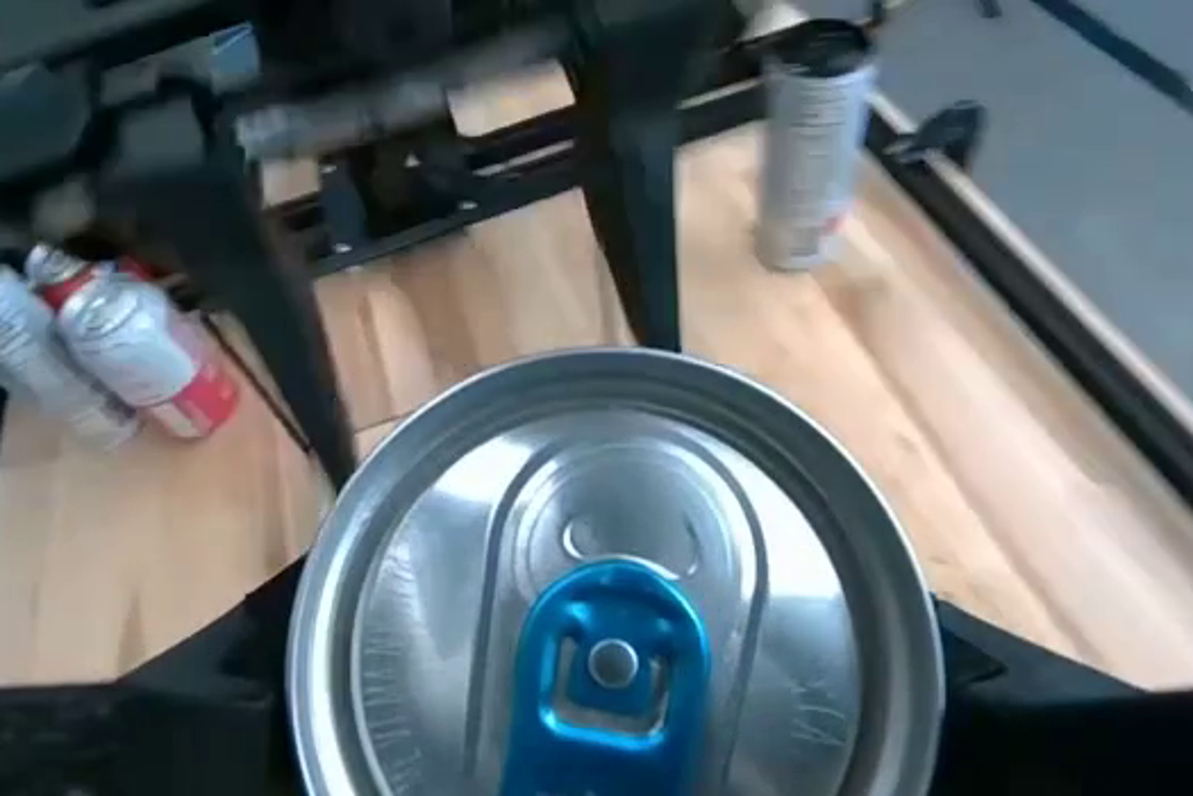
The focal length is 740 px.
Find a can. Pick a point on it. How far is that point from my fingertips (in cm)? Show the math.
Where the fingertips would meet: at (584, 535), depth ~ 10.9 cm
Can: at (821, 64), depth ~ 40.8 cm
Forward = object depth - fingertip depth = 40.8 - 10.9 = 29.9 cm
Right of the fingertips ~ 16.1 cm
Down from the fingertips ~ -21.1 cm
Straight-line distance = sqrt(forward**2 + right**2 + down**2) = sqrt(29.9**2 + 16.1**2 + (-21.1)**2) = 40.0 cm
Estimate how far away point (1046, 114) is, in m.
1.747
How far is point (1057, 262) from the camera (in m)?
1.504
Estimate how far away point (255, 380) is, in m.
0.567
